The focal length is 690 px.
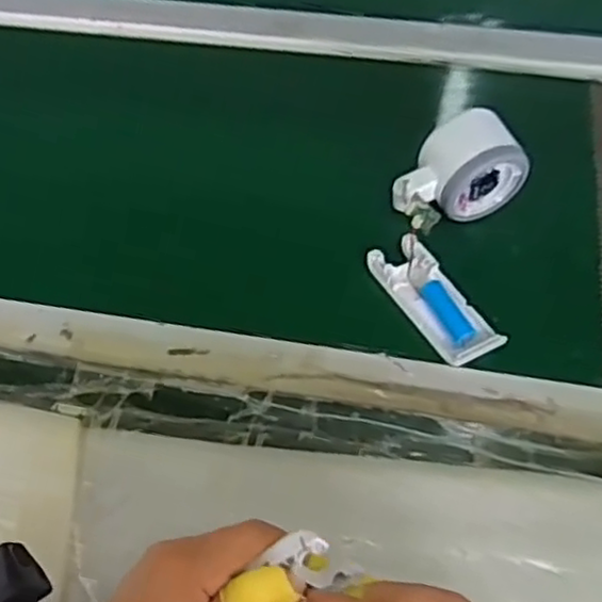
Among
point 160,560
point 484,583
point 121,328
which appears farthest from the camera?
point 121,328

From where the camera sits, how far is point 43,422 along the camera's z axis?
42.0cm

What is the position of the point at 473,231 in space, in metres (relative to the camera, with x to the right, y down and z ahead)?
(0.127, -0.045, 0.607)

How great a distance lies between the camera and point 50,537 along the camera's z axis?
14.73 inches

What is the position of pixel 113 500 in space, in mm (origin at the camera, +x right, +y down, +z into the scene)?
(-112, 119, 398)

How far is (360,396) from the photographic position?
465 millimetres

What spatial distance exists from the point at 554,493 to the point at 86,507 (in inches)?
11.00

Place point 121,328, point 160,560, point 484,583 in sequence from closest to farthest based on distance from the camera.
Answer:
point 160,560, point 484,583, point 121,328

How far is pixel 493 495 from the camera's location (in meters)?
0.43

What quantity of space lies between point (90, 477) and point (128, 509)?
3.2 cm

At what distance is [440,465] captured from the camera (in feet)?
1.46

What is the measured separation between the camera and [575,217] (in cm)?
60.3

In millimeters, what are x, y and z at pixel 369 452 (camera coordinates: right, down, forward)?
(43, 97, 449)

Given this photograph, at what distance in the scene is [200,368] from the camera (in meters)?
0.47

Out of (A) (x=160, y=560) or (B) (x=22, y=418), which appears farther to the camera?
(B) (x=22, y=418)

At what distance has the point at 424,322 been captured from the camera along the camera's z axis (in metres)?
0.52

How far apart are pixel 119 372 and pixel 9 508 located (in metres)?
0.12

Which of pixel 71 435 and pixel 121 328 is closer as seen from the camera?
pixel 71 435

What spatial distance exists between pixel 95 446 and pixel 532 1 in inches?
26.23

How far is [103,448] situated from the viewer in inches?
16.42

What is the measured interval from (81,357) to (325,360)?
165 millimetres

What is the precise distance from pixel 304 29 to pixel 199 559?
1.743 ft
